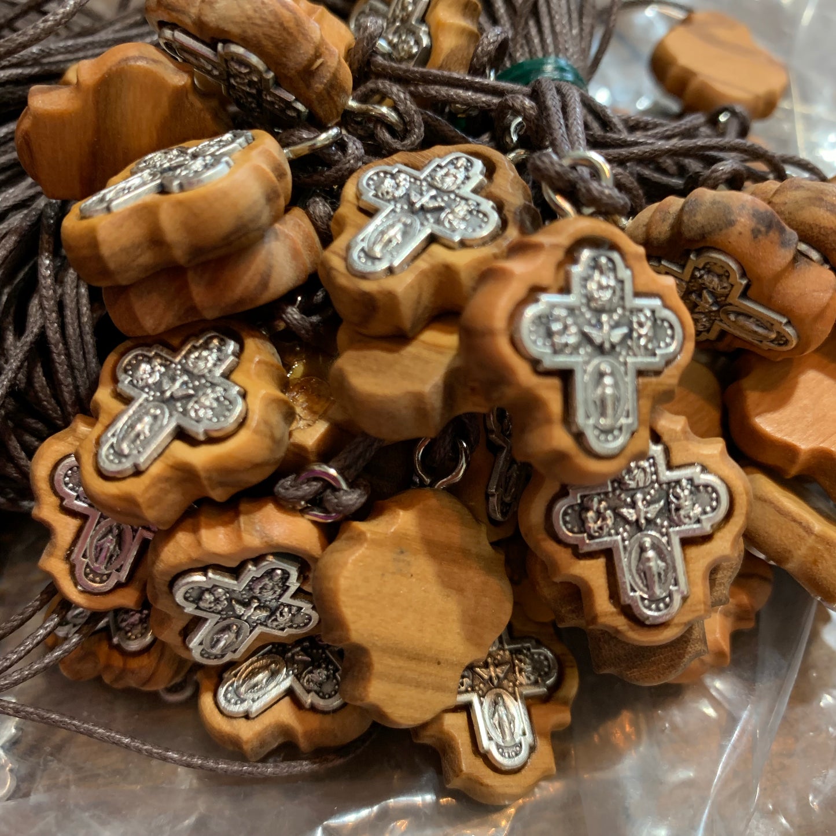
The scalloped wooden pendant at pixel [574, 345] to the four-way cross medal at pixel [600, 343], how far (millimeters)? Roughly is fine.
Answer:
Roughly 3 millimeters.
What distance separates the metal ring fastener at pixel [377, 113] from the camera (millimeters)? Roughly is fine.
Answer:
Roughly 139 millimeters.
How much distance lies between the point at [15, 555] and the metal jump ring at pixel [444, 479], point to point (millimeters)? Roughly is fine.
Answer:
Roughly 72 millimeters.
Along the viewing direction, how far away is the metal jump ring at pixel [444, 479] (millimeters)? Roughly is fine.
Answer:
Roughly 135 millimeters.
Say the depth of the scalloped wooden pendant at pixel [574, 345]. (Unit: millimeters) Roughly is fine.
Answer:
Roughly 109 millimeters.
